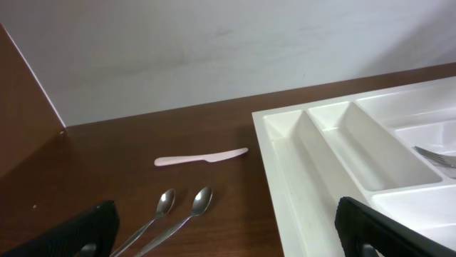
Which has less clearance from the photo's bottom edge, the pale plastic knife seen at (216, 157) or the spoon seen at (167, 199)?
the spoon
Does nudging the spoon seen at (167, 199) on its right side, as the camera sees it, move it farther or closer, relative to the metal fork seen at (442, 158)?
farther
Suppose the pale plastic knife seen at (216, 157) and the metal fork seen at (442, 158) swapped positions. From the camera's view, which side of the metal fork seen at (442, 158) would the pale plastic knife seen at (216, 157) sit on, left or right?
right
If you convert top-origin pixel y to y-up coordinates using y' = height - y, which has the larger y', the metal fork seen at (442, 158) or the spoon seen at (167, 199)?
the metal fork
